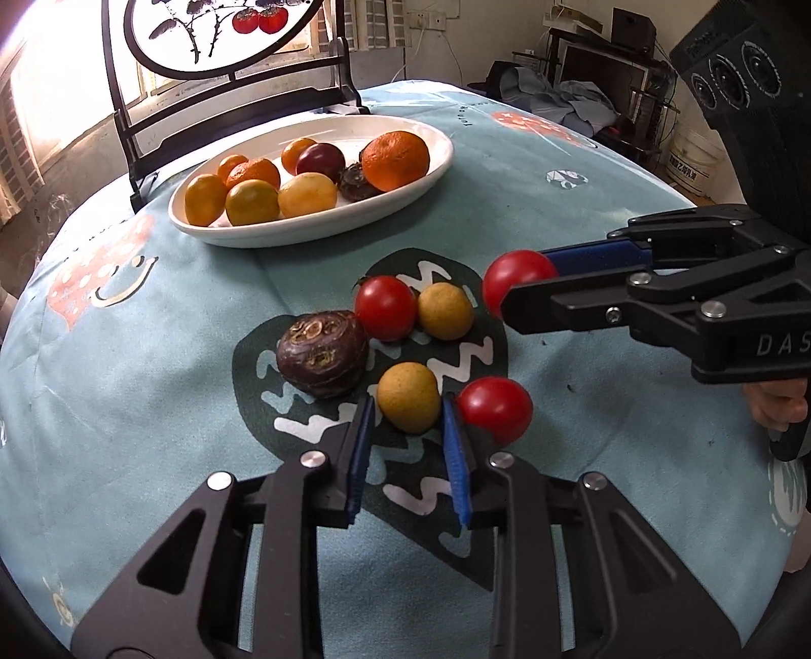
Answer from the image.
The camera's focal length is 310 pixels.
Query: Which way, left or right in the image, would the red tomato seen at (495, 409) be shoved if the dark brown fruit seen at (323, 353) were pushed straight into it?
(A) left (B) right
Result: (B)
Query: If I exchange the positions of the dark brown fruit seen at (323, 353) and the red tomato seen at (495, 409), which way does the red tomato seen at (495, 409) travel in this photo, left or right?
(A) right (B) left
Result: (B)
